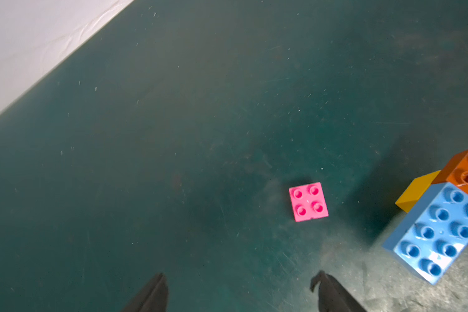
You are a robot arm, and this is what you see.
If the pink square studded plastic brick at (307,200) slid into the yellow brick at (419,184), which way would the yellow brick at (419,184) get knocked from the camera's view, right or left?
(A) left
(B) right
B
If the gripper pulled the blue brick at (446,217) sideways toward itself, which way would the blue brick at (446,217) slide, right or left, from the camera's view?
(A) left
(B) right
A
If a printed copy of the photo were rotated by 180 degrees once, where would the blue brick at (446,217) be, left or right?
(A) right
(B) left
B
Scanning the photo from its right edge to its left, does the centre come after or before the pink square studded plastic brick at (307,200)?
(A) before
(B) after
B
